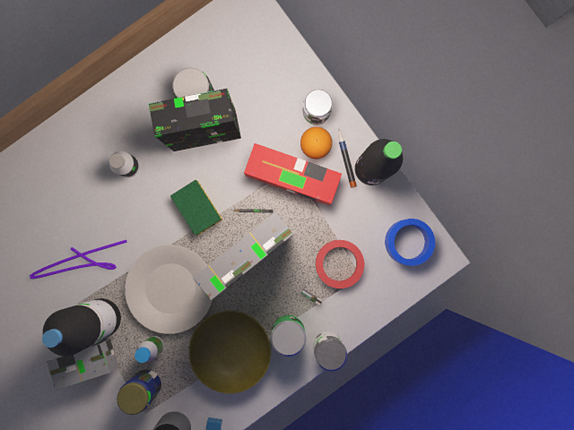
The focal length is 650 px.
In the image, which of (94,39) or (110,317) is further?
(94,39)

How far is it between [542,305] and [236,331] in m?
1.32

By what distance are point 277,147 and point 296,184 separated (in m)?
0.12

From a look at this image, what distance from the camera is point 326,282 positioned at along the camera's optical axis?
1.43 meters

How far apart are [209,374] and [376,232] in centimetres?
48.4

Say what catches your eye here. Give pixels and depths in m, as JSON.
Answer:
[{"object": "box", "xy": [82, 365], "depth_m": 1.371}]

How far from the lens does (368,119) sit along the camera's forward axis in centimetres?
232.5

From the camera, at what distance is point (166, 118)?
4.116ft

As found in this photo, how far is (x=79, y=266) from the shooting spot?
4.757 feet

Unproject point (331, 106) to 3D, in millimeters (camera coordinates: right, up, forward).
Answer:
(94, 231, 1377)

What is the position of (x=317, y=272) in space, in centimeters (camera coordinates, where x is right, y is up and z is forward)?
(6.8, -12.7, 143.1)

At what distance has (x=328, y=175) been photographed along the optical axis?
4.568 ft

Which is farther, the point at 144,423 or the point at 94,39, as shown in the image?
the point at 94,39

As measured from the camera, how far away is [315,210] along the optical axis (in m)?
1.46

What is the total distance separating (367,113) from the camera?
2.33m

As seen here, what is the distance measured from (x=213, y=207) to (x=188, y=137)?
175 mm

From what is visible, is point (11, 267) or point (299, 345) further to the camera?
point (11, 267)

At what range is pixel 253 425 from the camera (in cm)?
228.0
